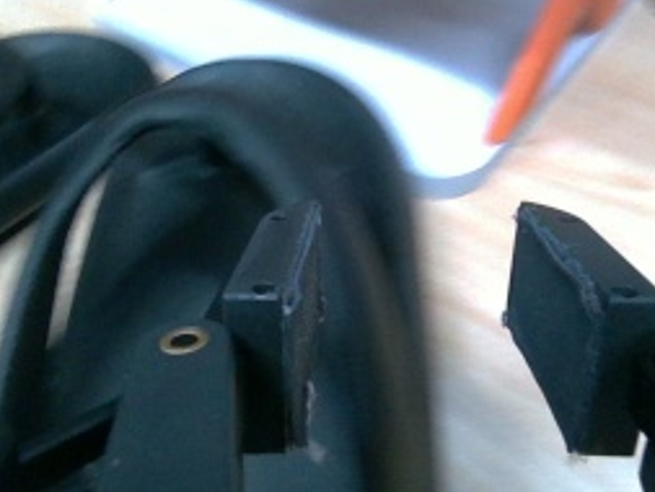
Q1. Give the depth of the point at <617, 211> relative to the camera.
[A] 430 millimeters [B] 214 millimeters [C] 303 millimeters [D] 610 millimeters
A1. B

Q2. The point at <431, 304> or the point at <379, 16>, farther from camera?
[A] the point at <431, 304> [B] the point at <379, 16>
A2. B

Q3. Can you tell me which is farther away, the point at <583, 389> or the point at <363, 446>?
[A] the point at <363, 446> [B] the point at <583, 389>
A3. A

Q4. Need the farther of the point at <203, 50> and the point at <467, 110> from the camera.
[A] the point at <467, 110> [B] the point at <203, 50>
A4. B

